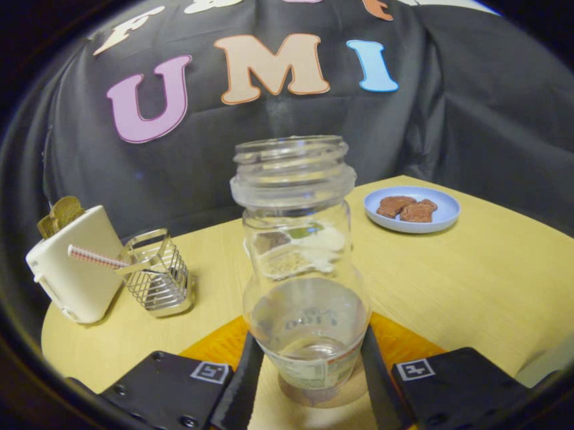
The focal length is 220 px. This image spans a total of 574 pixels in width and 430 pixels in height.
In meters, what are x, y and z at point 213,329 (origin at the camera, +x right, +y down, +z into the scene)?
(-0.090, 0.147, 0.210)

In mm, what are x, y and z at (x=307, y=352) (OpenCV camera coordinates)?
(7, 73, 83)

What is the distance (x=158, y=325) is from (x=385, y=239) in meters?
0.372

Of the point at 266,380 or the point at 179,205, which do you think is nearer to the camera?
the point at 266,380

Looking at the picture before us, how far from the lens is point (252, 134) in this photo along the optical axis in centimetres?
55.3

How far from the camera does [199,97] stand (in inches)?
18.66

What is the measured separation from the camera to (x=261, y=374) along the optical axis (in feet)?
0.500

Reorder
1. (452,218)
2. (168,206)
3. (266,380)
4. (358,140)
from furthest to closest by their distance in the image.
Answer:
(358,140), (168,206), (452,218), (266,380)

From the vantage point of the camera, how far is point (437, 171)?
758 millimetres

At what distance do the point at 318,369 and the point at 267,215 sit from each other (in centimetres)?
9.4

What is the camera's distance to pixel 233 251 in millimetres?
358

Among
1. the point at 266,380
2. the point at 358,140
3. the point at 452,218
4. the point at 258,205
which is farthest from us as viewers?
the point at 358,140

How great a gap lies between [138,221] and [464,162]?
1.233 m

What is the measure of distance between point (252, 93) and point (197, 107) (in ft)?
0.493

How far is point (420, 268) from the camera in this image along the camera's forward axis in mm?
253

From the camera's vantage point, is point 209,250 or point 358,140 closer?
point 209,250

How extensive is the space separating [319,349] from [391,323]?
0.049 meters

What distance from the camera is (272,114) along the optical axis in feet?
1.787

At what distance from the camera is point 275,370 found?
0.155 metres

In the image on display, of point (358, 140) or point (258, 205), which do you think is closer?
point (258, 205)

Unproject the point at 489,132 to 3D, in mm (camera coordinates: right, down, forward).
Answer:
(782, -408, 534)

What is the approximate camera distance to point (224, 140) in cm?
53.9

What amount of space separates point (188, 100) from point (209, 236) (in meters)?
0.417
